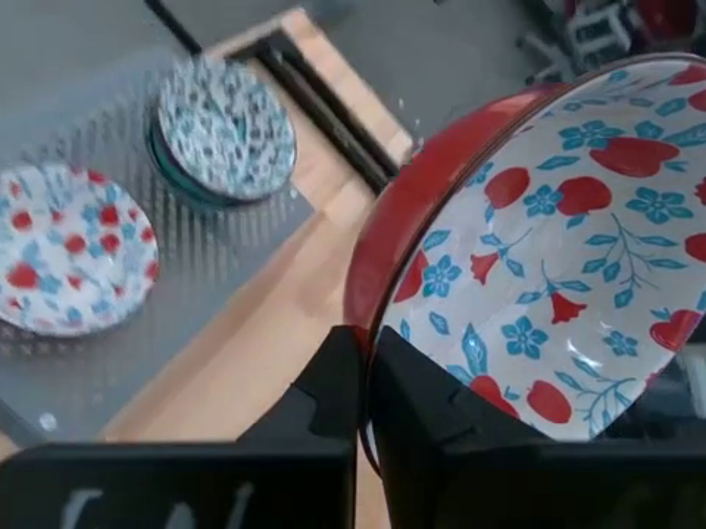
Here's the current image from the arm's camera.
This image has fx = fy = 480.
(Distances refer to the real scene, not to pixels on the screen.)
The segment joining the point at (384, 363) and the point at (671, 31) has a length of 476.8 centimeters.
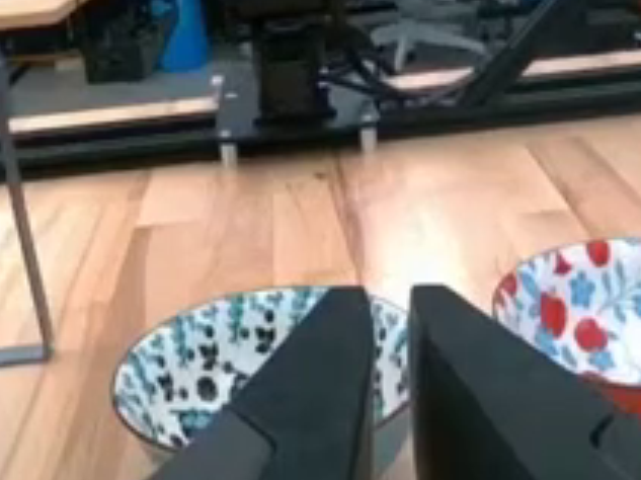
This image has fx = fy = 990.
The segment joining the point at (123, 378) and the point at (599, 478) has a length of 32.5 centimeters.
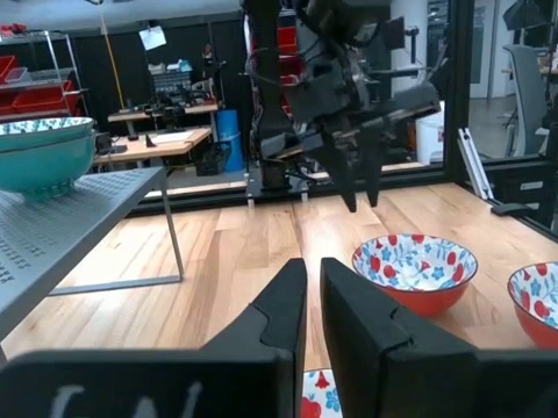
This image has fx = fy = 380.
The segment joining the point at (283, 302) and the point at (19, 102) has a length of 571.4 centimeters.
